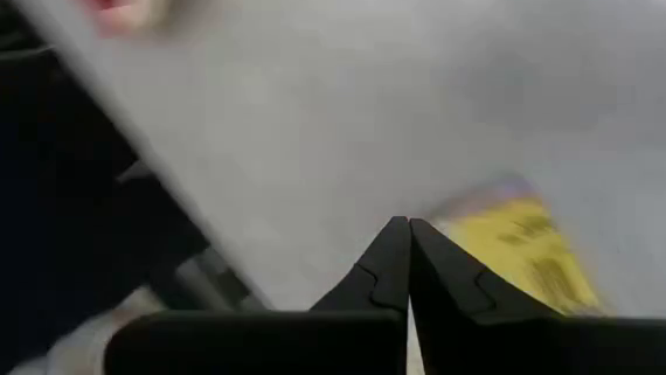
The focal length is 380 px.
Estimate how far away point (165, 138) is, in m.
0.240
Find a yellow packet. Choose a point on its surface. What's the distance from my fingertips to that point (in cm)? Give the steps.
Where the fingertips would meet: at (411, 230), depth ~ 10.9 cm
Yellow packet: at (527, 251), depth ~ 16.1 cm
Ahead = object depth - fingertip depth = 16.1 - 10.9 = 5.2 cm
Right of the fingertips ~ 5.5 cm
Down from the fingertips ~ 1.8 cm
Distance = sqrt(ahead**2 + right**2 + down**2) = sqrt(5.2**2 + 5.5**2 + 1.8**2) = 7.8 cm
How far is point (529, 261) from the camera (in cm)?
16.2
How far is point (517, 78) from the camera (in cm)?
13.7
